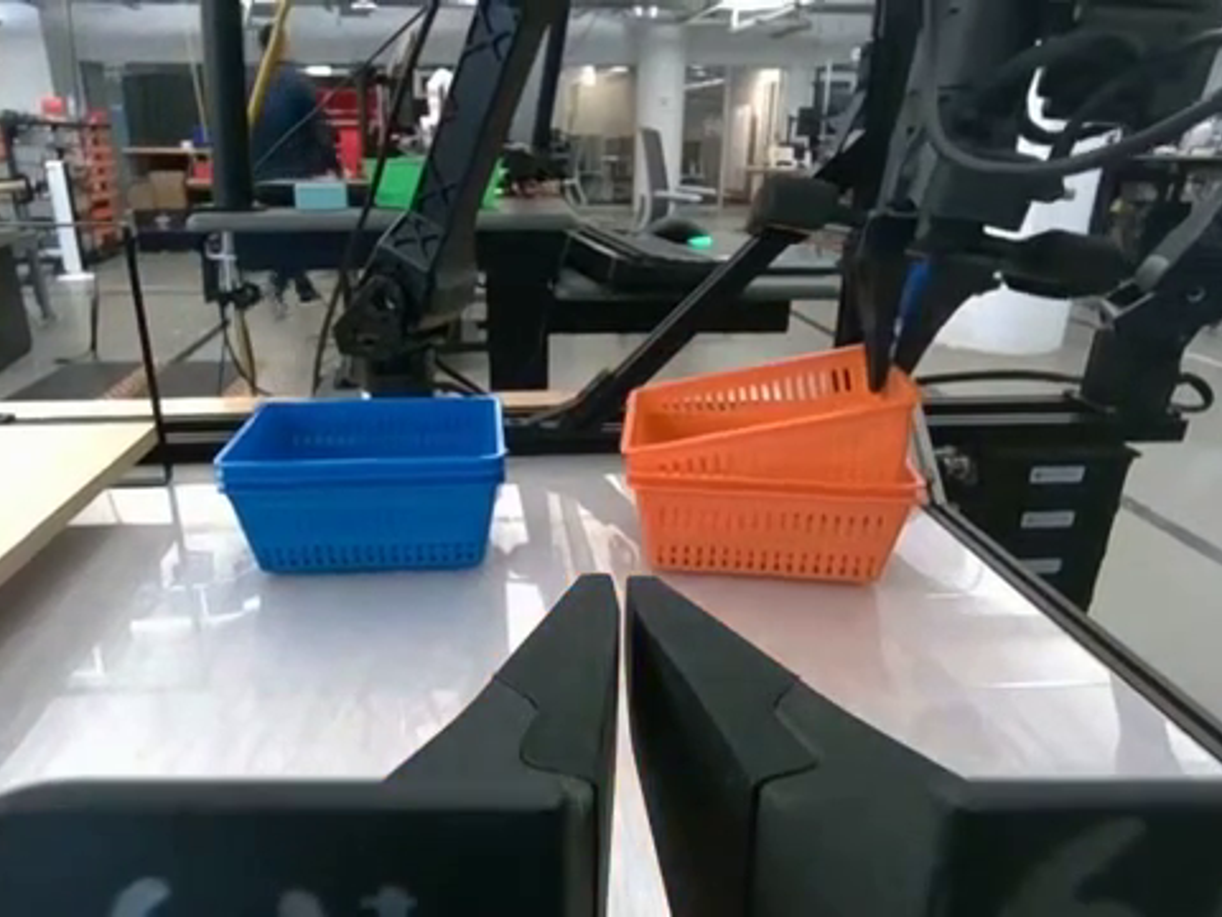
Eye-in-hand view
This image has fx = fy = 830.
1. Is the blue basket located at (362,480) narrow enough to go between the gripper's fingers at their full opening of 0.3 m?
yep
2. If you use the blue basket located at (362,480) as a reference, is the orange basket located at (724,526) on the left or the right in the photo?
right
